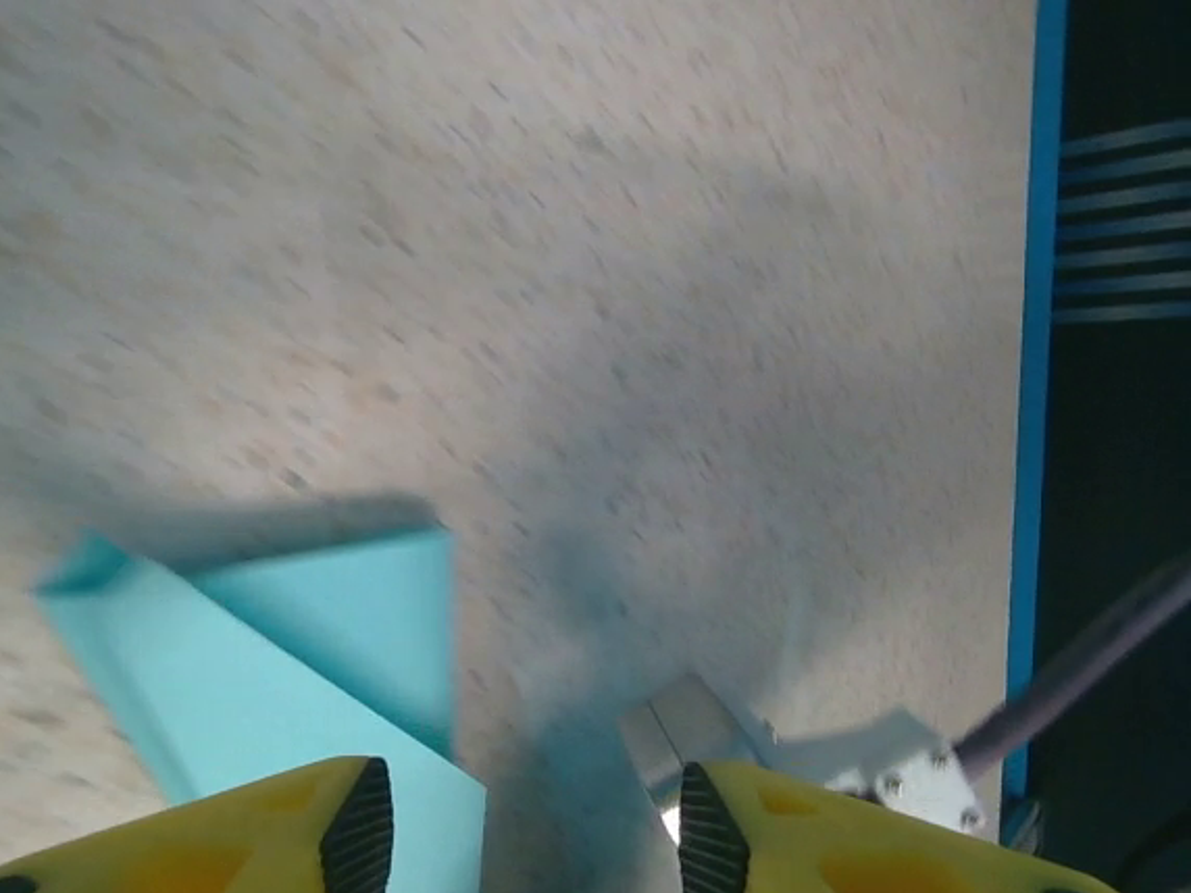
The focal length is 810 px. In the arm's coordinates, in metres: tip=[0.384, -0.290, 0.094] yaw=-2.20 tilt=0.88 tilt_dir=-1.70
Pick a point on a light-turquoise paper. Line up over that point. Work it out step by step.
Light-turquoise paper: pixel (248, 671)
Where the gripper would land: (216, 654)
Error right in the picture ≈ 0.006 m
Error up in the picture ≈ -0.004 m
Picture right, in the arm's axes = (cos(yaw), sin(yaw)) = (cos(-2.20), sin(-2.20)) = (-0.589, -0.808)
Picture up, in the arm's axes = (-sin(yaw), cos(yaw)) = (0.808, -0.589)
Move = error right * picture right + error up * picture up = 0.006 * (-0.589, -0.808) + (-0.004) * (0.808, -0.589) = (-0.007, -0.002) m
Target = tip + move = (0.384, -0.290) + (-0.007, -0.002) = (0.377, -0.292) m
Distance to move = sqrt((-0.007)^2 + (-0.002)^2) = 0.007 m
Lined up before moving (within 0.02 m)? 0.007 < 0.02, so yes
